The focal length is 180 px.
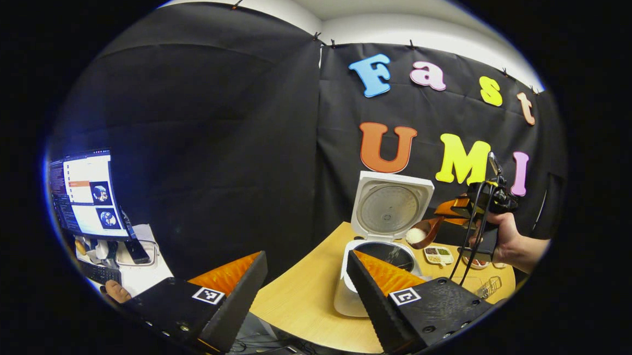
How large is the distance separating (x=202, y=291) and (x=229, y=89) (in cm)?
74.5

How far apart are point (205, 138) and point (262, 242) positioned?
61.9 cm

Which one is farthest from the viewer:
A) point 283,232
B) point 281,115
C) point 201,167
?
point 283,232

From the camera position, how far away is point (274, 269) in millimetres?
885

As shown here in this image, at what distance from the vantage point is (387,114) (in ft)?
2.706

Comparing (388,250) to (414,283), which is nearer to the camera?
(414,283)

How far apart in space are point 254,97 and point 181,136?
363 millimetres

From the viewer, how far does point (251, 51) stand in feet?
1.822

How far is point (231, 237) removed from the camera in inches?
26.36

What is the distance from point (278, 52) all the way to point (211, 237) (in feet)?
3.454

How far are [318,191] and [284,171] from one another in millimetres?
287

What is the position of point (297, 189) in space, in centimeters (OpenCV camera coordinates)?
(-9.8, 7.2, 92.8)

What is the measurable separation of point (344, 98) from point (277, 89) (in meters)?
0.397

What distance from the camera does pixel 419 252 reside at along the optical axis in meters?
0.596

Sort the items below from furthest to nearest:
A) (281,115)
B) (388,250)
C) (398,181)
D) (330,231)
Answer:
(330,231), (281,115), (388,250), (398,181)

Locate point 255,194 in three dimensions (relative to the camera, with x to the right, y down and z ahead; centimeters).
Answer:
(-27.0, 8.8, 74.5)

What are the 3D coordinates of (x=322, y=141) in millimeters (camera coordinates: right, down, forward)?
(37, -237, 982)

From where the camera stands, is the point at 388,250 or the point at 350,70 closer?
the point at 388,250

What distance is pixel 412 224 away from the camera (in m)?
0.461

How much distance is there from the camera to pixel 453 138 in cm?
68.1

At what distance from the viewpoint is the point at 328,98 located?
937mm

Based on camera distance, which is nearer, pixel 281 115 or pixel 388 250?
pixel 388 250

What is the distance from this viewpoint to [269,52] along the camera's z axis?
62.6cm
